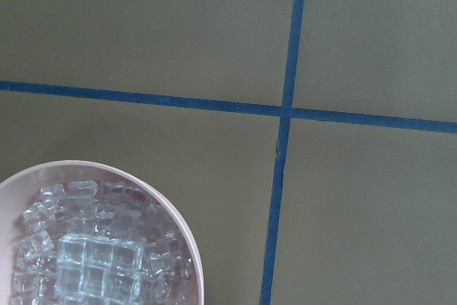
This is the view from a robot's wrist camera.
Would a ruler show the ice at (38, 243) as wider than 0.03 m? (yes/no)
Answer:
no
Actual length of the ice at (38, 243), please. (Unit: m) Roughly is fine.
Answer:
about 0.03 m
